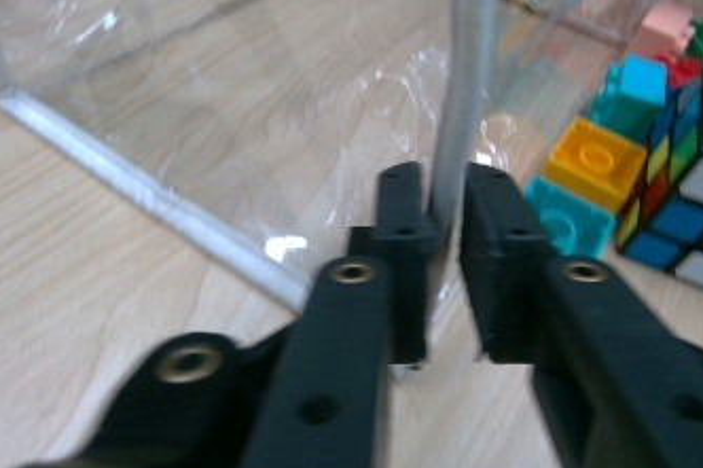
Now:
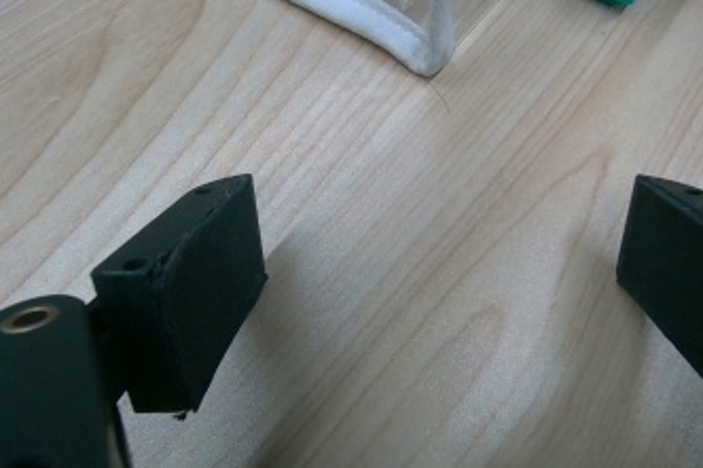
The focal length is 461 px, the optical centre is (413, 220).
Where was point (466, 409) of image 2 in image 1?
out of view
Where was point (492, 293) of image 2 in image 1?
out of view
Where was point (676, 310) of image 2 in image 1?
on the gripper
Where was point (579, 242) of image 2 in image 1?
out of view
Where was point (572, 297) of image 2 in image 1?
out of view
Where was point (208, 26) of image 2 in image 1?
[201, 322]
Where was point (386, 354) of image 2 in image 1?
out of view
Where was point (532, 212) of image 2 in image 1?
out of view
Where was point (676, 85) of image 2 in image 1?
hidden
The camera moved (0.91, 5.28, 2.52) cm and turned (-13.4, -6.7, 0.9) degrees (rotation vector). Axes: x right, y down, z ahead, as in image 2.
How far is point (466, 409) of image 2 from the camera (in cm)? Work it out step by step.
Same point in image 1: out of view, so can't triangulate
Depth ≈ 8.9 cm
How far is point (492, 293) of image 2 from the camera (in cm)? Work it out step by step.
Same point in image 1: out of view, so can't triangulate
Depth ≈ 9.9 cm
